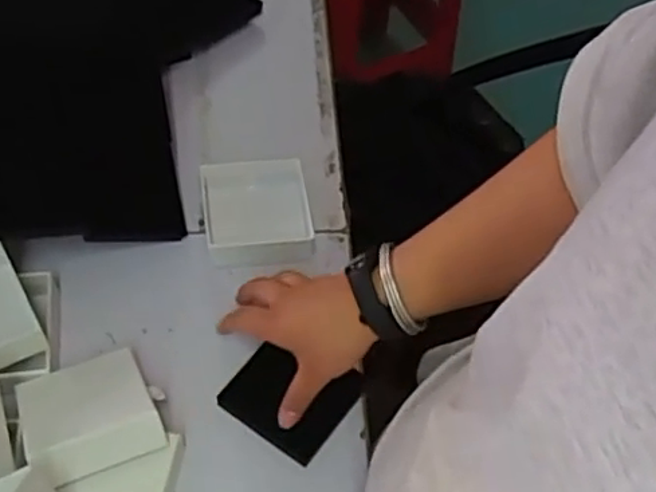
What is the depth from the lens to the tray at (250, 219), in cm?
64.3
